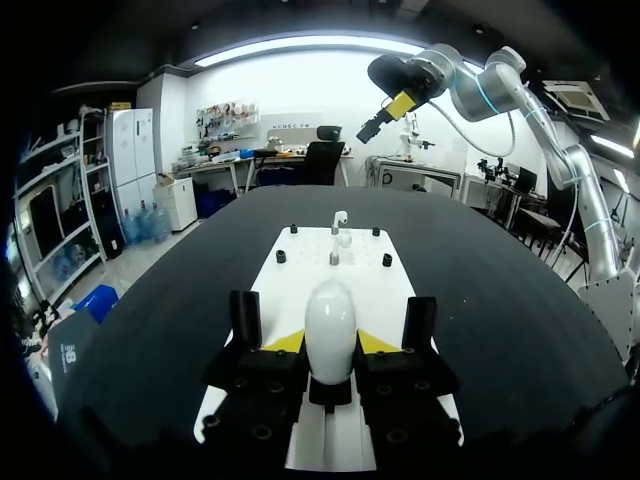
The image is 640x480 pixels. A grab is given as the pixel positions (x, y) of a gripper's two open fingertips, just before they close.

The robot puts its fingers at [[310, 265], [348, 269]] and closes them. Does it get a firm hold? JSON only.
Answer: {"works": false, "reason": "misses"}

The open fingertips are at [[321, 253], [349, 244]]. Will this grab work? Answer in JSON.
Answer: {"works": false, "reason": "slips"}

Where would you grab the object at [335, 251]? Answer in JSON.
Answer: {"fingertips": [[319, 246], [353, 250]]}

